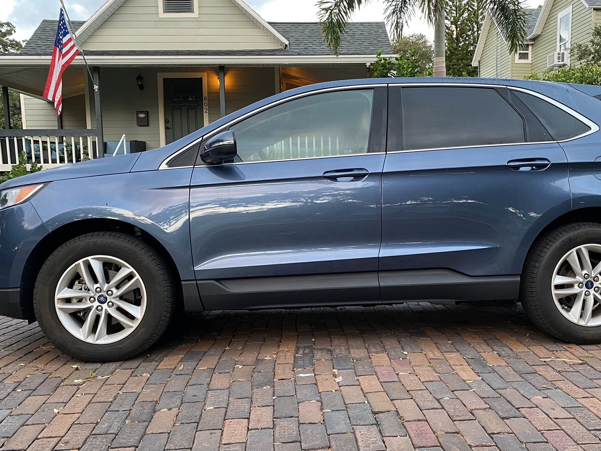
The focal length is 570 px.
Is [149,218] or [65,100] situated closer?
[149,218]

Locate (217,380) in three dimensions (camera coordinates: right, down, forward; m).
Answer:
(-0.49, 0.93, 3.39)

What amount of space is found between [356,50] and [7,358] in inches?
501

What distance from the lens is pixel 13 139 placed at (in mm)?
14083

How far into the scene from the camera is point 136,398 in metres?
3.18

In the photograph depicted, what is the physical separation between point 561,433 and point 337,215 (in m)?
1.83

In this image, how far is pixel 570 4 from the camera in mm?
23448

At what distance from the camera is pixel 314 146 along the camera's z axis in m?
3.89

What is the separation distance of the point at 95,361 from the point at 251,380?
115 centimetres

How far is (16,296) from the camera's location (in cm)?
378

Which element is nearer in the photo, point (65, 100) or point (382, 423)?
point (382, 423)

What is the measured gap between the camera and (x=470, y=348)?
3.85m

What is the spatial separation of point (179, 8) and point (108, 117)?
3598mm

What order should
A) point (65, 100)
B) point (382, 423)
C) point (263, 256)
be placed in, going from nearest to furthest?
1. point (382, 423)
2. point (263, 256)
3. point (65, 100)

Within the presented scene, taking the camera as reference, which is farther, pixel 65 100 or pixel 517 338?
pixel 65 100

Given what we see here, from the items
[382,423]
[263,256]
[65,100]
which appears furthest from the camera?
[65,100]

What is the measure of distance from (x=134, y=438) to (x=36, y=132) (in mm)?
12417

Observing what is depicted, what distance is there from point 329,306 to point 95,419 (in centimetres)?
168

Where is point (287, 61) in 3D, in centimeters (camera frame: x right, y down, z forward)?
(-30, -398, 1401)

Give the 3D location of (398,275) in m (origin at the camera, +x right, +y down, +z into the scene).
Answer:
(0.65, 0.33, 3.75)

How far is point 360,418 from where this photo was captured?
278 centimetres

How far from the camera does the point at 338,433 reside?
2636 mm

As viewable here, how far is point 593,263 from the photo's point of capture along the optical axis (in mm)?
3820
